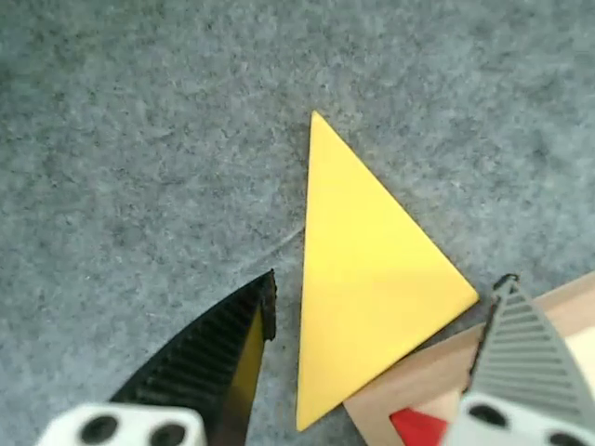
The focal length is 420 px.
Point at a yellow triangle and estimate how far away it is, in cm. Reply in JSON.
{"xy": [383, 288], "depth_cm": 11.9}
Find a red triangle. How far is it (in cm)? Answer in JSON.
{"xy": [420, 429], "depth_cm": 12.4}
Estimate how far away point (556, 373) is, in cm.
8.3
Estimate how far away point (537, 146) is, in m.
0.11
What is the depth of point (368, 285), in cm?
11.9
